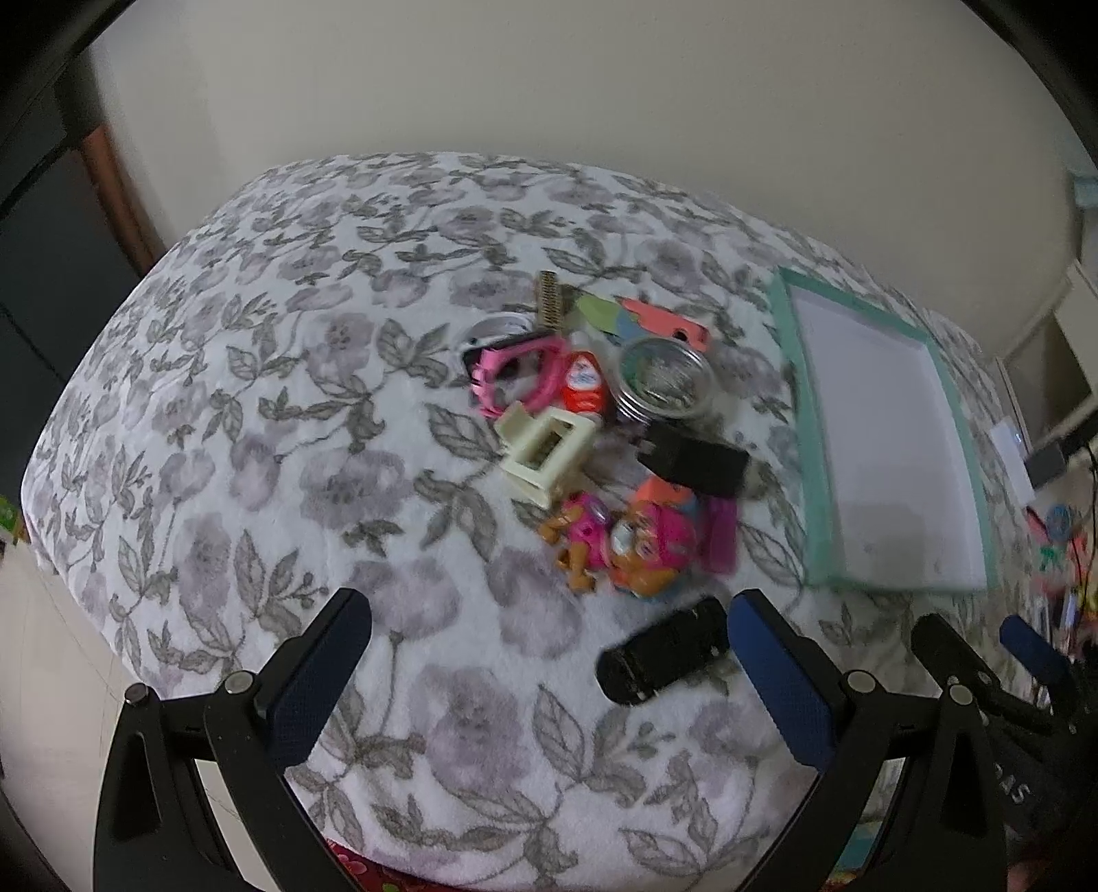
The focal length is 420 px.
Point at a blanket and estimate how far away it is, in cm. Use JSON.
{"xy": [275, 412], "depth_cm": 26.6}
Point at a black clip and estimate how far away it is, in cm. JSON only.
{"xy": [663, 659], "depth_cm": 18.7}
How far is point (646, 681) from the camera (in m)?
0.183
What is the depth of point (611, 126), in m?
0.401
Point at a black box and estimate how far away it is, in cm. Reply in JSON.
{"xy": [694, 460], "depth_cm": 21.3}
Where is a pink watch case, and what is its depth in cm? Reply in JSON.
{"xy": [512, 374], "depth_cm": 28.3}
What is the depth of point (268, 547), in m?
0.223
